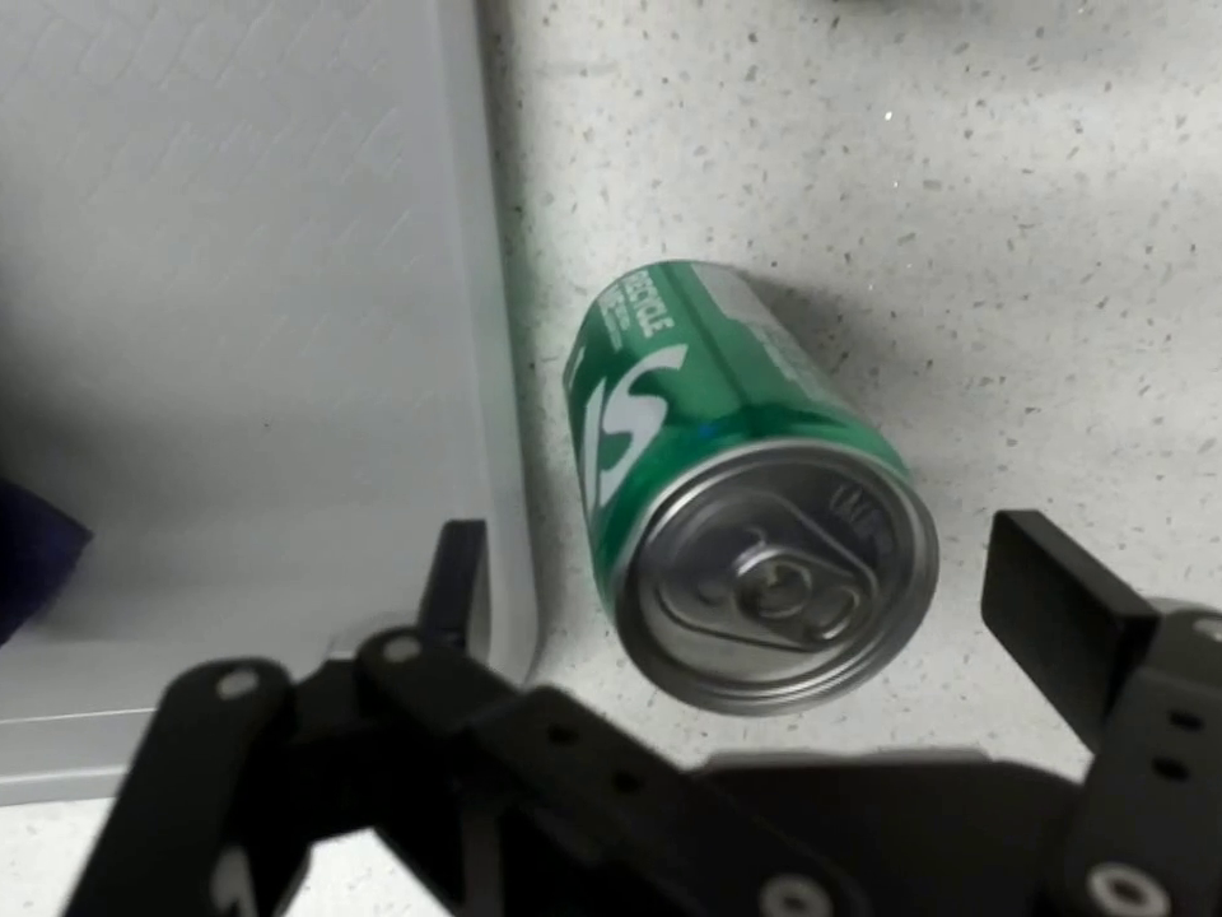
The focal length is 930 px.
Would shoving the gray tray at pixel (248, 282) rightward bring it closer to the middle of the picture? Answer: yes
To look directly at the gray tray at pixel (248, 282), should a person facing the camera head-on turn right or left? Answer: right
